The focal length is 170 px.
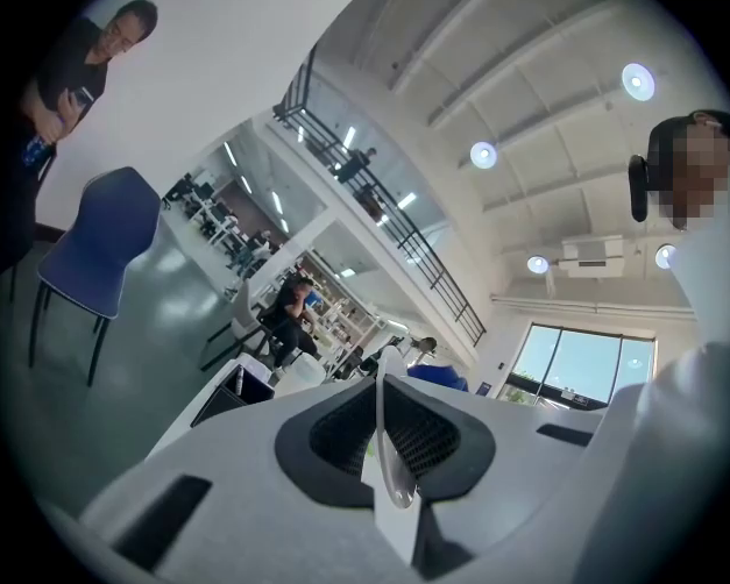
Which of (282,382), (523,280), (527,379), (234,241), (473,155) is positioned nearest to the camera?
(282,382)

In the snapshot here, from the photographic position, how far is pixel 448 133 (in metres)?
3.520

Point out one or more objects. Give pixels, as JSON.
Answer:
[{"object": "plate", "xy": [387, 448]}]

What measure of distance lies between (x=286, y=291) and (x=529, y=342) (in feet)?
19.803

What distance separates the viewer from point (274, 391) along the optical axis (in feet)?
0.964

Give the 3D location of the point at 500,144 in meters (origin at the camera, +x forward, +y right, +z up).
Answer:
(2.704, 3.114, 3.468)

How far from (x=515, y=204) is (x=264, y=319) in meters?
6.052

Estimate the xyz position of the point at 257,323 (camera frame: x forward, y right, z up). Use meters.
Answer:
(1.197, -0.795, -0.238)

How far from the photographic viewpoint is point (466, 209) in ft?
14.256

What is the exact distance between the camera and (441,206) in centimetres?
415.4

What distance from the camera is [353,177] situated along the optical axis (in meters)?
3.587

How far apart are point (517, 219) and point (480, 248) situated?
4.566ft

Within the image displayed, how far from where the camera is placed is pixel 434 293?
13.800 feet

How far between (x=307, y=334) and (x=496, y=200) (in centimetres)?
584.2

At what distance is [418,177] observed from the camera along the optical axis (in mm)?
3972

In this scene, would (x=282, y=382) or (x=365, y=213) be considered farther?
(x=365, y=213)

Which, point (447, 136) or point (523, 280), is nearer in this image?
point (447, 136)

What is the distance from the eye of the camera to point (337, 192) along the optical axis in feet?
9.812
